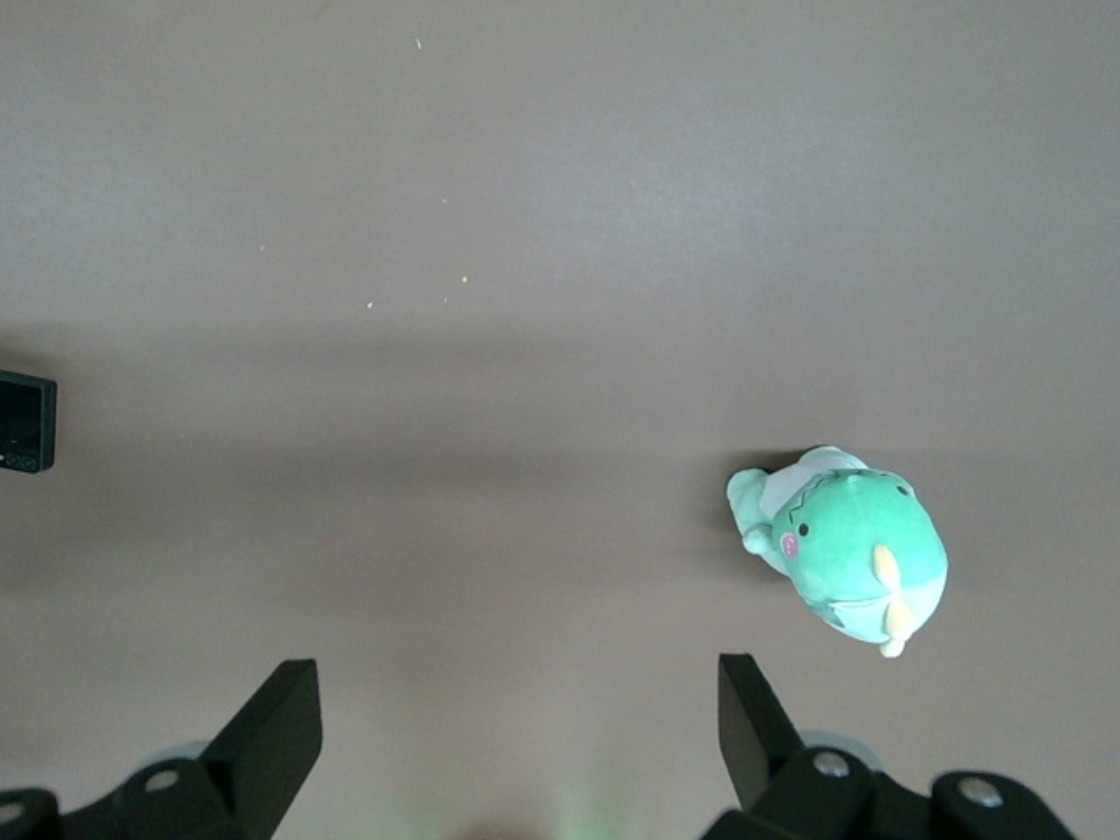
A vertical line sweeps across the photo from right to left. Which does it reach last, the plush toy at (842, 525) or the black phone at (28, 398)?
The black phone
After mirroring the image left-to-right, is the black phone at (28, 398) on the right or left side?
Right
